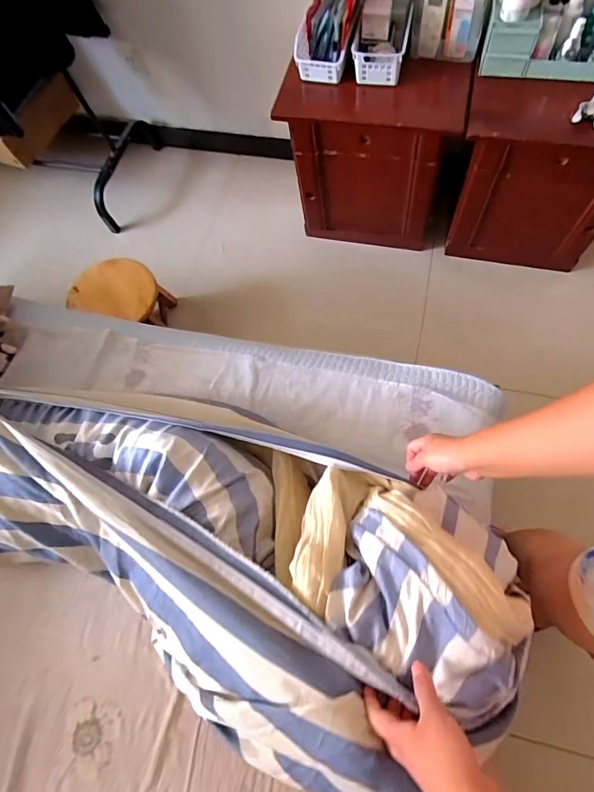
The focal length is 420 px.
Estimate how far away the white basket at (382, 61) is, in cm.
101.5
